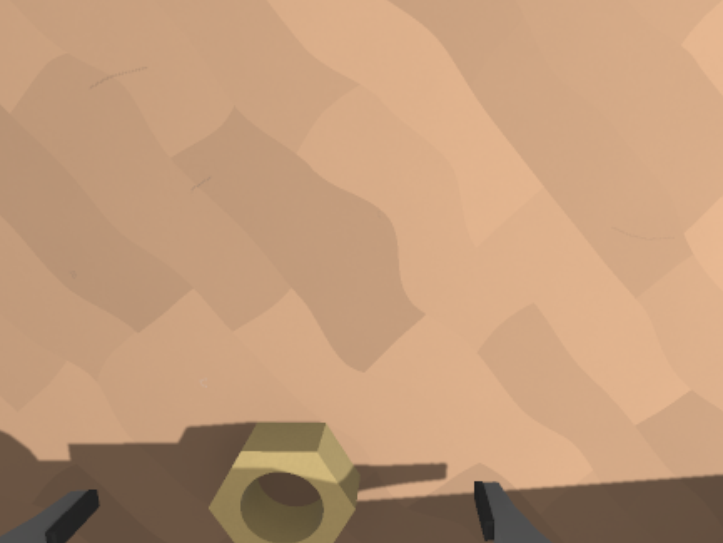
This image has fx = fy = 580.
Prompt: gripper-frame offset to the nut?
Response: Move the gripper 0.1 inches left, 0.4 inches down and 0.1 inches forward.

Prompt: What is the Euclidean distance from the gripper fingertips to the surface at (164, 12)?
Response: The surface at (164, 12) is 3.7 inches away.

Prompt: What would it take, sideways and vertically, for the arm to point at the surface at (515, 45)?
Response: Adjust 1.8 inches right and 3.4 inches up.

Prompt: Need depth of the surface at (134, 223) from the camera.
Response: Roughly 4.5 inches from the viewpoint.

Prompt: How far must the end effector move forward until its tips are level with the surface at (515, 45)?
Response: I'd say 0.2 inches.

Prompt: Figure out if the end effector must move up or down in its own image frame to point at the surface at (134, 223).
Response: Up, in its own frame.

